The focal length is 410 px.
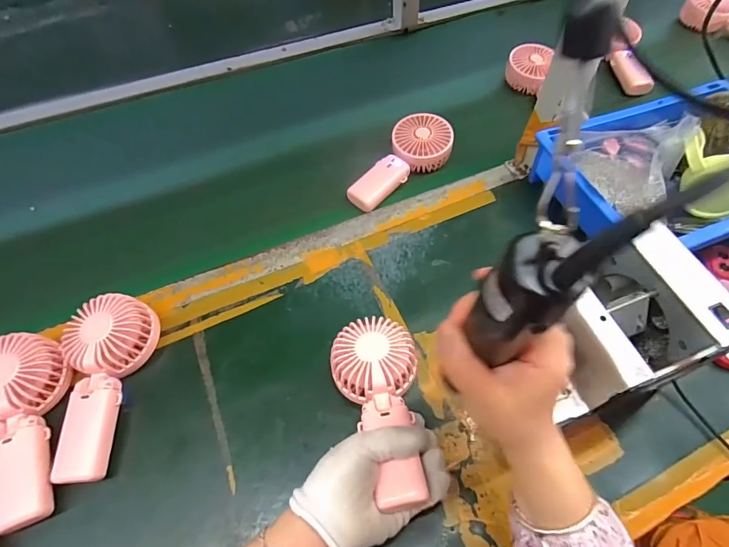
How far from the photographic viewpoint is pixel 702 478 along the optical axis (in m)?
0.378

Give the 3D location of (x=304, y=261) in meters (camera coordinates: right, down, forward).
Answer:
(-0.076, -0.015, 0.528)

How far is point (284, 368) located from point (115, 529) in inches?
7.90

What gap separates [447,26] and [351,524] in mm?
840

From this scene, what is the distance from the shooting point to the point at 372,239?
54.2cm

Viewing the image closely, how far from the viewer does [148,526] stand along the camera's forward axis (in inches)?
15.03

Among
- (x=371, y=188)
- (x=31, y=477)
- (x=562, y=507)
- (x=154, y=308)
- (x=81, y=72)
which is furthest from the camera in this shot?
(x=81, y=72)

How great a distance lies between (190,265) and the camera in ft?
2.028

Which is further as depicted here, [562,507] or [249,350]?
[249,350]

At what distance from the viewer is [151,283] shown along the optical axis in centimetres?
59.7

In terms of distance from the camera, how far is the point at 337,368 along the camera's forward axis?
0.409 m

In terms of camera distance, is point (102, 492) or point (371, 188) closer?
point (102, 492)

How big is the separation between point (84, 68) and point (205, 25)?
0.241m

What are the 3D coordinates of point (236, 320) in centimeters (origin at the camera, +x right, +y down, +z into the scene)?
(-14.8, 5.5, 48.7)

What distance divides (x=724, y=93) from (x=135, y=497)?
2.737 feet

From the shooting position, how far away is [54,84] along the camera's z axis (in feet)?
2.336

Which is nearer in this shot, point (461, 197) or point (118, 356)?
point (118, 356)

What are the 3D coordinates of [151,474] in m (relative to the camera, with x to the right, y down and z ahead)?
(-0.204, 0.193, 0.404)

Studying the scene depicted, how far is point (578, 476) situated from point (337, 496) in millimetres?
179

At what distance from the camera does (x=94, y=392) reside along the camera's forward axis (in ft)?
1.364

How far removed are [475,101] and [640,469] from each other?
596 mm

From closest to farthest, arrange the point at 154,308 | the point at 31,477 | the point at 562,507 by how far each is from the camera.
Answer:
the point at 562,507
the point at 31,477
the point at 154,308

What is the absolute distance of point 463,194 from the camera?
579 millimetres
